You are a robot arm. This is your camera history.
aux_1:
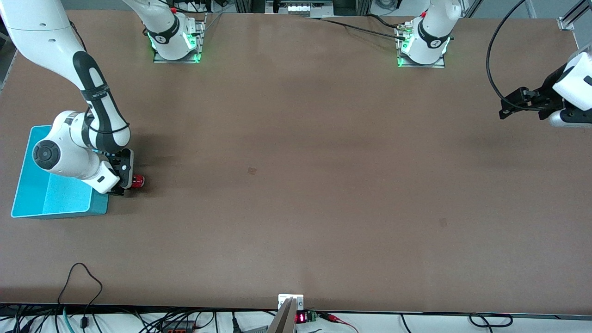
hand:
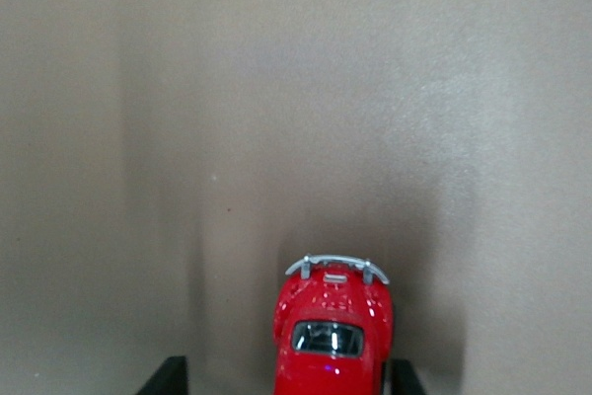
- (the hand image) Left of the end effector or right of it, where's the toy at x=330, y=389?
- right
